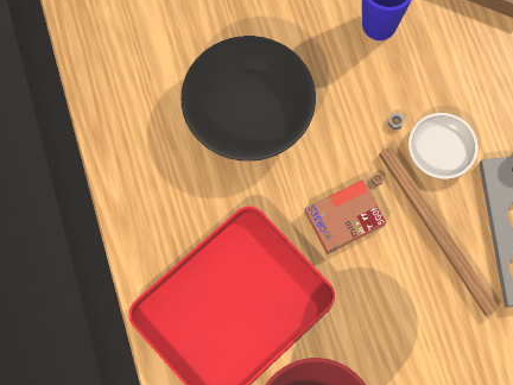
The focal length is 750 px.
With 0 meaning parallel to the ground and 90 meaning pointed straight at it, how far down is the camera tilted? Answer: Roughly 74 degrees.
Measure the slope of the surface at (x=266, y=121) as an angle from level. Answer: Roughly 0 degrees.
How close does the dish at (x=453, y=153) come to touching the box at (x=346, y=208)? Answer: Roughly 0.049 metres.
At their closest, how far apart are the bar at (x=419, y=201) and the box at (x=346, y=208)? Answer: Roughly 0.028 metres.
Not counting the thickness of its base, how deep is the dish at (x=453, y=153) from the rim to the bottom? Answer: Roughly 0.009 metres.
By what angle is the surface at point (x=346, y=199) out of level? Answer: Roughly 0 degrees.
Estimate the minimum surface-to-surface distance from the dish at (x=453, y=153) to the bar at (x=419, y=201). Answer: Roughly 0.009 metres.
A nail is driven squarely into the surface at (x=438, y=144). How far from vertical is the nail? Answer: Roughly 0 degrees.
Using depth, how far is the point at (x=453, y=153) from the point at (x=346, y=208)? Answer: Roughly 0.113 metres.
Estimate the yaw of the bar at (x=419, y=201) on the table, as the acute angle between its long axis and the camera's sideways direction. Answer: Roughly 60 degrees.
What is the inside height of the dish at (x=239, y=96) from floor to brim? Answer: Roughly 0.028 metres.
